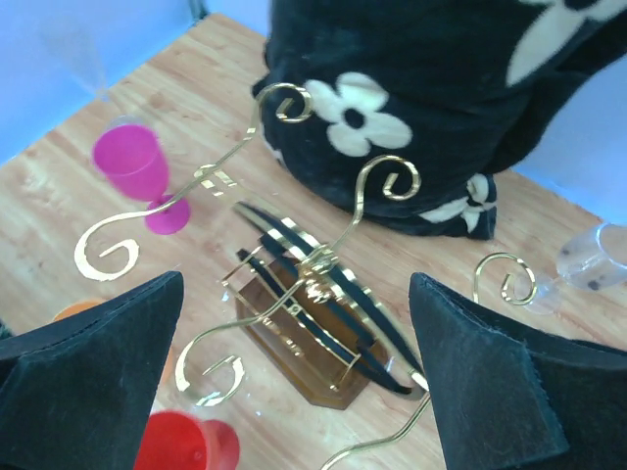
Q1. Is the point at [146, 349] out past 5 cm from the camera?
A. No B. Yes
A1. B. Yes

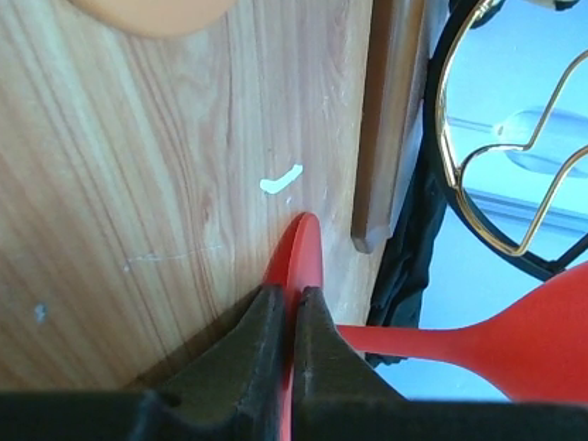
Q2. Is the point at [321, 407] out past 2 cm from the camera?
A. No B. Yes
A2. B. Yes

